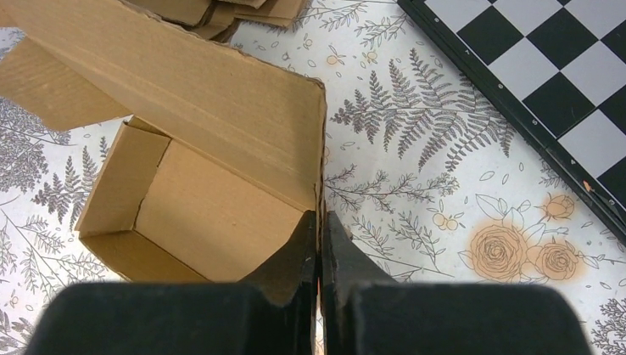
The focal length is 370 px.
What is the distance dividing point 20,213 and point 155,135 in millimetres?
168

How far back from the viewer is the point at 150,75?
14.2cm

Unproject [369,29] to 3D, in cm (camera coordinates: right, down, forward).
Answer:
(4.8, -12.6, 30.9)

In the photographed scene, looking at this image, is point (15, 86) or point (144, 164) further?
point (144, 164)

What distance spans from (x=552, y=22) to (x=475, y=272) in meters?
0.194

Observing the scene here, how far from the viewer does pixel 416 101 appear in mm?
294

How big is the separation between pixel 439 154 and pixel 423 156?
1.3 centimetres

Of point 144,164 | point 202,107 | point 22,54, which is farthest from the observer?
point 144,164

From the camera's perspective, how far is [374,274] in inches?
3.26

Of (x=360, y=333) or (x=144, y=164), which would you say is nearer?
(x=360, y=333)

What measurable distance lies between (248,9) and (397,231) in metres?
0.217

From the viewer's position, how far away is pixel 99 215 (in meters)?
0.285

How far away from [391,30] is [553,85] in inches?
5.16

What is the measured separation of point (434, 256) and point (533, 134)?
11.3cm

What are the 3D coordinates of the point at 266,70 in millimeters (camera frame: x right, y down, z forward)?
(-13, -30, 104)

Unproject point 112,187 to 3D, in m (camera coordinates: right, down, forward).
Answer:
(-0.154, 0.007, 0.284)

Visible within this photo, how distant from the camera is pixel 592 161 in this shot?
246 millimetres

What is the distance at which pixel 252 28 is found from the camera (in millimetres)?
328

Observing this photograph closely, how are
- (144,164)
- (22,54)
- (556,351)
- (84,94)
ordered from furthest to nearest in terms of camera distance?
(144,164), (84,94), (22,54), (556,351)

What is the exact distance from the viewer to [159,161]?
12.22 inches

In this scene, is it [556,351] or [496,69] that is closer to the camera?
[556,351]

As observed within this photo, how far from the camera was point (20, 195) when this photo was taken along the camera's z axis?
347mm

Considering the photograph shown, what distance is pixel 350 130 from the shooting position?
300mm
